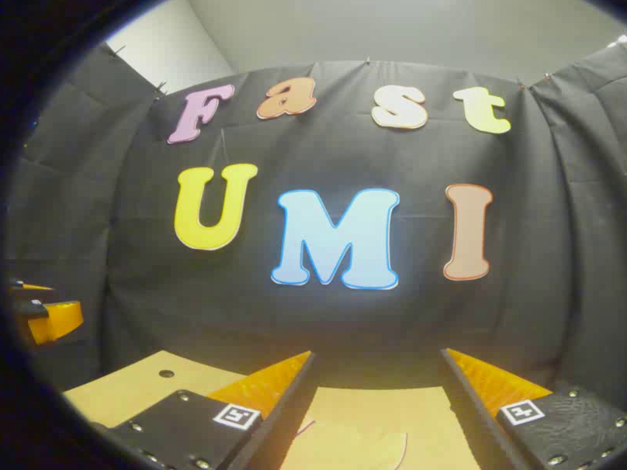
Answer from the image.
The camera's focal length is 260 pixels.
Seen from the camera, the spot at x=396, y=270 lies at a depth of 650 mm.
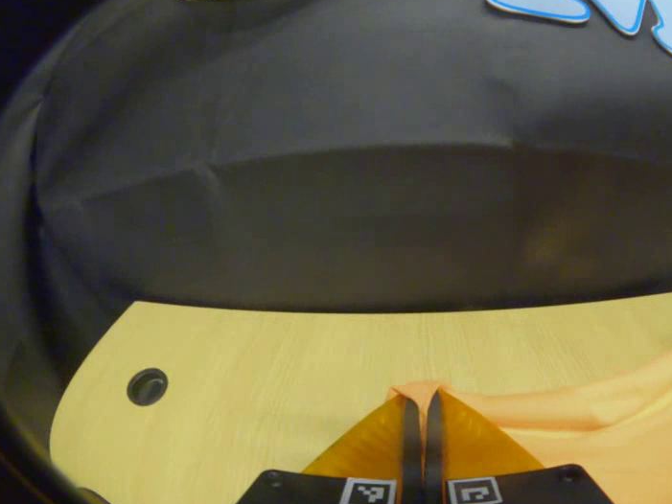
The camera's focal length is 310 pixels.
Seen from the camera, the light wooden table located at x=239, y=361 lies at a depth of 288 mm.
